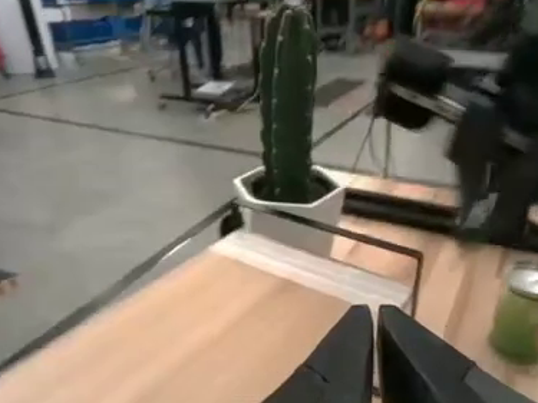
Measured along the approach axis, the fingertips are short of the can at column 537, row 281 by 356mm.
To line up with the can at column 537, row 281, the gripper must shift right.
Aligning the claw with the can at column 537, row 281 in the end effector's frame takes 207mm to the right and 151mm down.
